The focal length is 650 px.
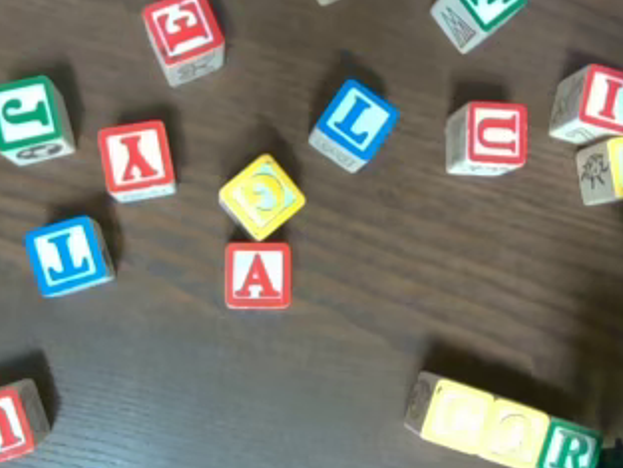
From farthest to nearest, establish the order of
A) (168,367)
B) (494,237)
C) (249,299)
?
1. (494,237)
2. (168,367)
3. (249,299)

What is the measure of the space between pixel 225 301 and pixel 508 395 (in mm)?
162

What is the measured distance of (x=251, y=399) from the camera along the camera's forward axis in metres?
0.325

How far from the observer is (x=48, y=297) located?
0.314 metres

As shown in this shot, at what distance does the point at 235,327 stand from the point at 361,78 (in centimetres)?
14.5

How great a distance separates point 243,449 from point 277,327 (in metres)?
0.064

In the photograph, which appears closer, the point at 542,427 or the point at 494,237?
the point at 542,427

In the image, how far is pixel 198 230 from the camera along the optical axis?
328 millimetres

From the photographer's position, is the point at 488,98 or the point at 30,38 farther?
the point at 488,98

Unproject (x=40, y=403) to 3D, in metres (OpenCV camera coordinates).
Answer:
(-0.133, 0.083, 0.305)

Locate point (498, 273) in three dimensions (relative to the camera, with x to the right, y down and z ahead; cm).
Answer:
(9.9, 2.2, 35.0)

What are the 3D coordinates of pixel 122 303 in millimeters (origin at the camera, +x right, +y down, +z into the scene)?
(-95, 35, 319)

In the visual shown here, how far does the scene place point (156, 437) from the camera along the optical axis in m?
0.316

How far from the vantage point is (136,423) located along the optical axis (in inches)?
12.40

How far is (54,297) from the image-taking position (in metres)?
0.314

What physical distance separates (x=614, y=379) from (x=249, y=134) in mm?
237

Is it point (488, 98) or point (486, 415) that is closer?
point (486, 415)

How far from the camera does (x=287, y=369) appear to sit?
32.9 centimetres

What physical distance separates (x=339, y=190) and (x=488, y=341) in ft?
0.371

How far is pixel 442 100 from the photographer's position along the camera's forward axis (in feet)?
1.160

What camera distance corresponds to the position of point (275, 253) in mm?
302

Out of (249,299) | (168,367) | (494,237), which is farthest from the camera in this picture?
(494,237)

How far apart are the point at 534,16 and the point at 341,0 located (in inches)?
4.20
